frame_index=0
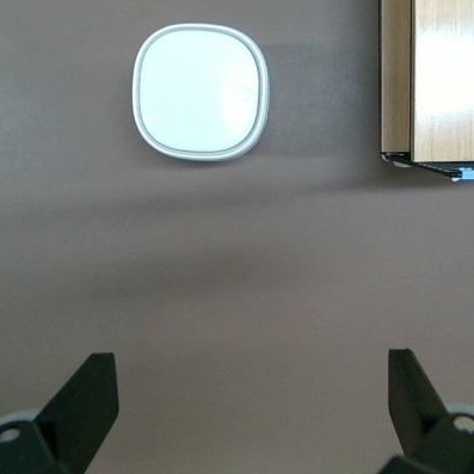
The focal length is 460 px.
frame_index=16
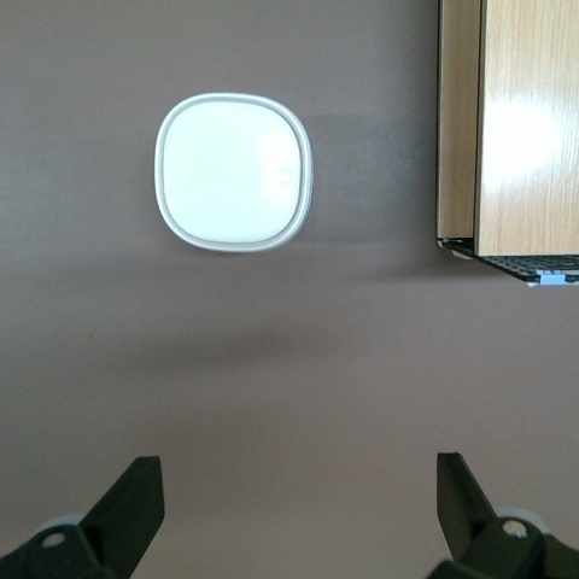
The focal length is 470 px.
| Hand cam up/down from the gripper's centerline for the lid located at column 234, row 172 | up |
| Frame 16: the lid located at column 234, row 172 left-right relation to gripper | left |
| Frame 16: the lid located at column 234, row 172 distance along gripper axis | 24.8 centimeters |
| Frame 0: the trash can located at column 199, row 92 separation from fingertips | 33.0 centimeters |
